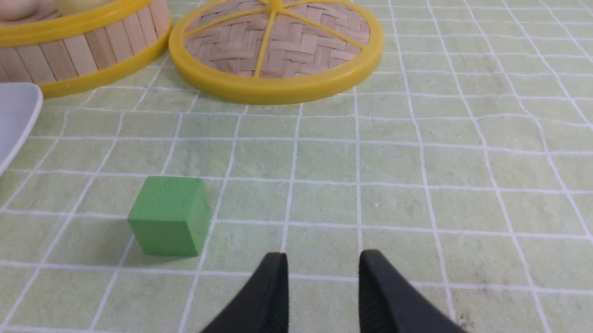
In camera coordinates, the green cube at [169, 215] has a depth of 23.5 cm.
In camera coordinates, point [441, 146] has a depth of 32.8 cm.
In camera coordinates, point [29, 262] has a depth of 25.6 cm.
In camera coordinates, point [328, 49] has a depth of 39.9 cm.
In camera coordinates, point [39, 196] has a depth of 29.5 cm.
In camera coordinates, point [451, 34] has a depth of 47.0 cm.
